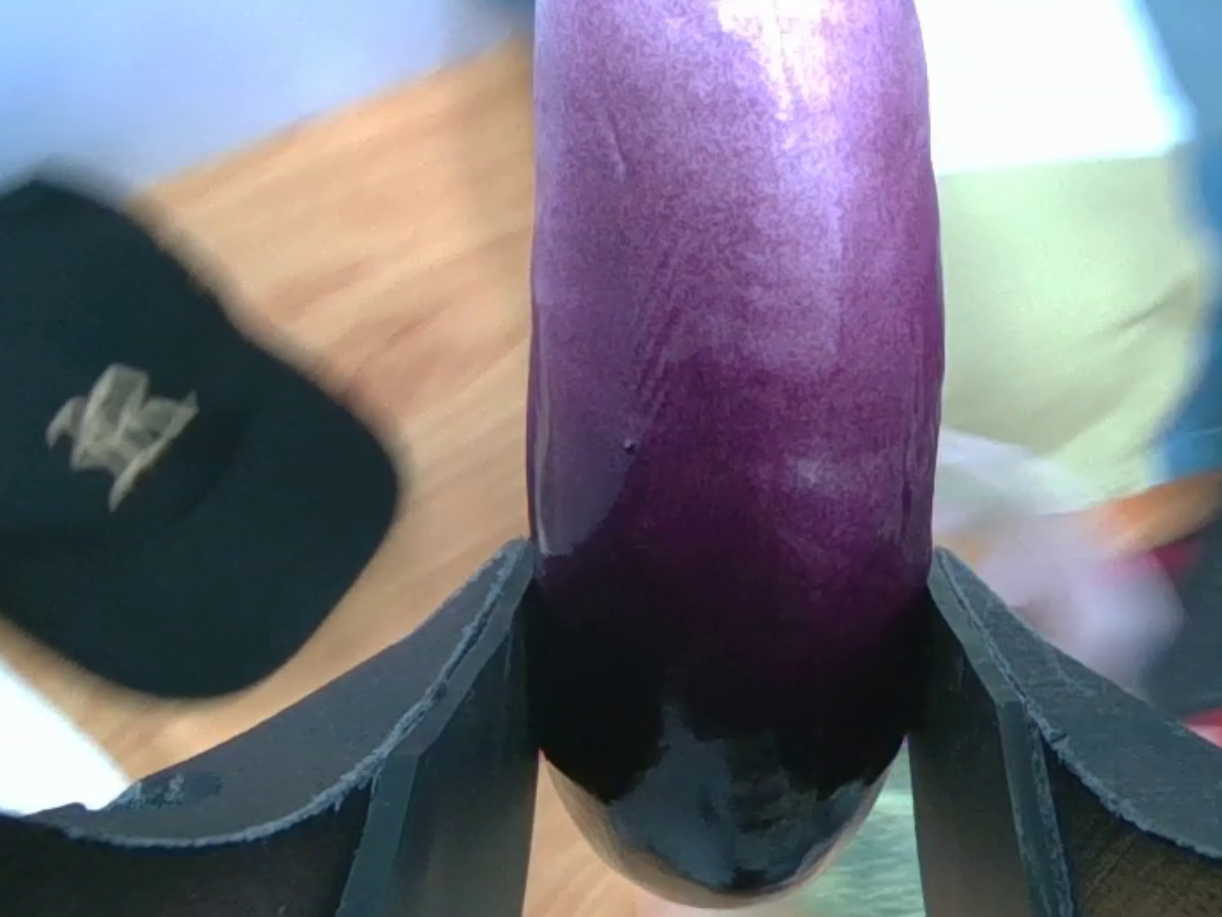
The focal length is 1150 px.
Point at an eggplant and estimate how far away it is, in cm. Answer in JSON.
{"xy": [733, 288], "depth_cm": 10.5}
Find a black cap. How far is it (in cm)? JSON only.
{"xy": [83, 462], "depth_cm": 44.8}
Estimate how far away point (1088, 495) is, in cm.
56.3
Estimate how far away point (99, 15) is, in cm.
48.4
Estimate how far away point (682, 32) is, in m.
0.10
